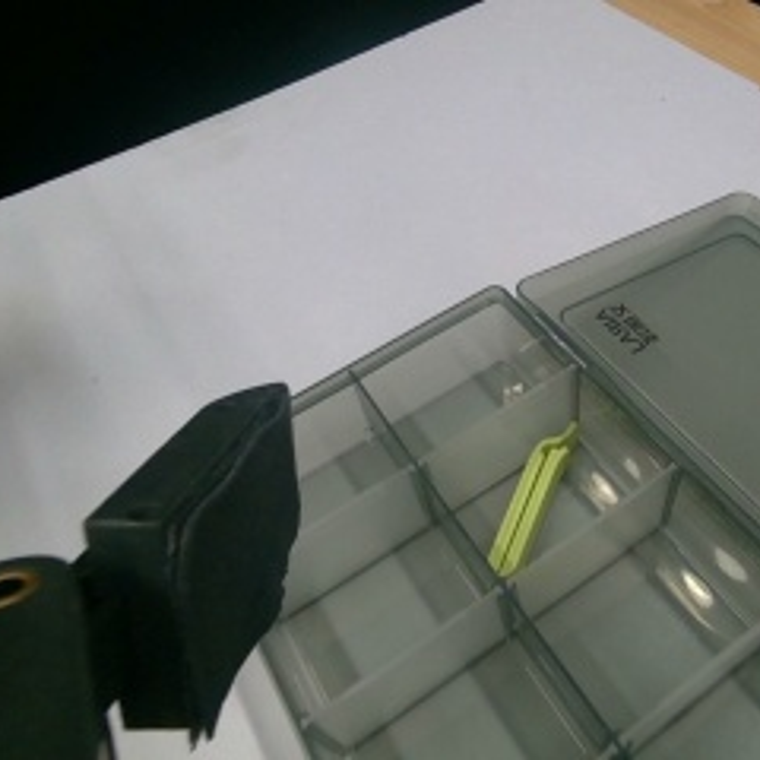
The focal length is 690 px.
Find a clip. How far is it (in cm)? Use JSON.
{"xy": [533, 501], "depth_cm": 24.1}
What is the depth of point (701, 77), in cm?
40.3
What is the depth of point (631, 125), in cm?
38.2
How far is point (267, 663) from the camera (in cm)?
22.0
